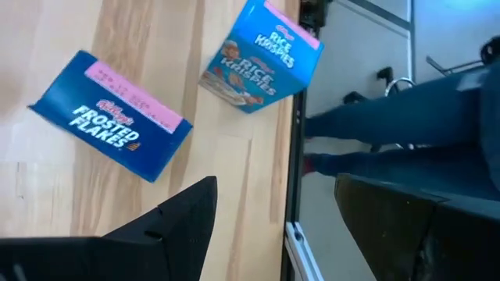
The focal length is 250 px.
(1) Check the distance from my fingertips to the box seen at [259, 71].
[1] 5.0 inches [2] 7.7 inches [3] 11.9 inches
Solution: [1]
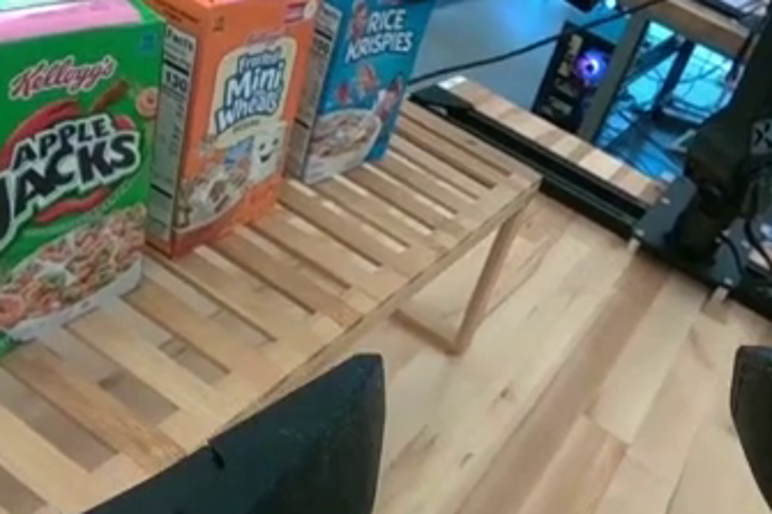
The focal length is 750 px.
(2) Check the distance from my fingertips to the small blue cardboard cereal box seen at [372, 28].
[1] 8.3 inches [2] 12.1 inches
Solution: [2]
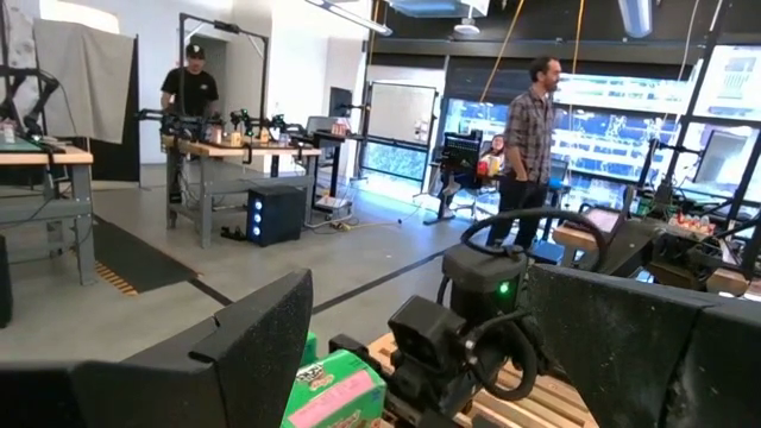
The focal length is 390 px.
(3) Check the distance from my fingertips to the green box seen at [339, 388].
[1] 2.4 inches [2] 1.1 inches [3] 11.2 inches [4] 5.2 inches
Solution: [4]
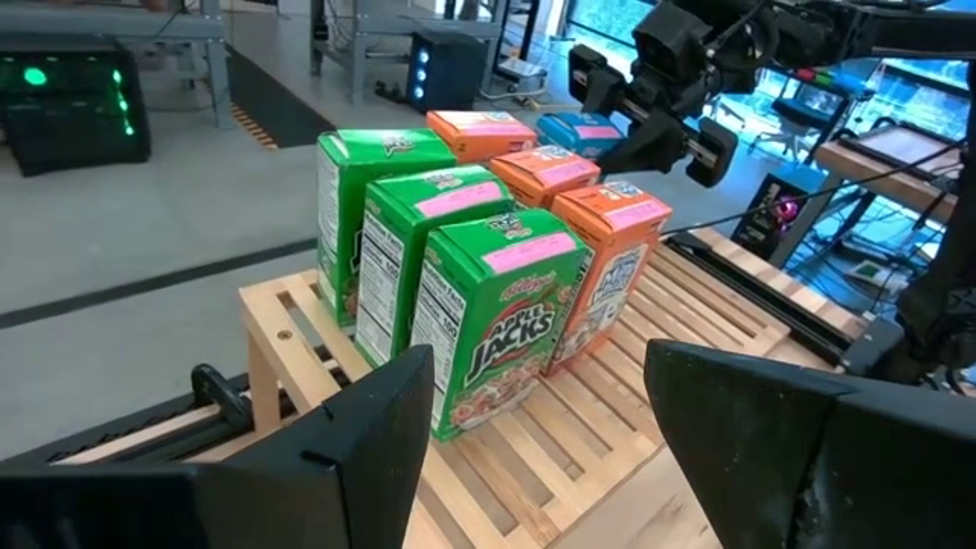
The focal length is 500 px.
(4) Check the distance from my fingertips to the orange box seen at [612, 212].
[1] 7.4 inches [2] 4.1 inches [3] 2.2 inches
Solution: [1]
